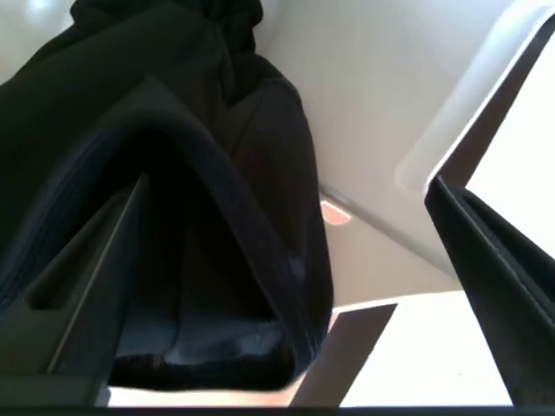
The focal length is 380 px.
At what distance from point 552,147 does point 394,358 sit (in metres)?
0.31

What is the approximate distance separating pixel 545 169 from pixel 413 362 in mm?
272

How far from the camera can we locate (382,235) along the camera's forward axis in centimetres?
19.3

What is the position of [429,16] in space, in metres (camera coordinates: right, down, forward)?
(0.089, -0.112, 0.223)

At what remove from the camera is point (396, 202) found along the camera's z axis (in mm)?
189

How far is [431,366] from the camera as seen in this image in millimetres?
456

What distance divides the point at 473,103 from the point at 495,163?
1.060 ft

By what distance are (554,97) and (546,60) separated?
5.2cm

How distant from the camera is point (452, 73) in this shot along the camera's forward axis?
20.3cm

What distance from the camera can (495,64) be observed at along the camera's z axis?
0.19 meters

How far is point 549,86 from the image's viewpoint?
0.43m

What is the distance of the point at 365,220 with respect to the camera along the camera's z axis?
0.19 m

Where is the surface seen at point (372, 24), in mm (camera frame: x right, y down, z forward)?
(64, -123, 256)

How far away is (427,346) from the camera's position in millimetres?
471

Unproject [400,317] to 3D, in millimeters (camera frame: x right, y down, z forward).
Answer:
(166, 148, 514)

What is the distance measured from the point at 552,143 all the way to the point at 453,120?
308 mm

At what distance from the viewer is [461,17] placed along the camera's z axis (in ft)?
0.69

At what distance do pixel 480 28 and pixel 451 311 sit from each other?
0.35 meters
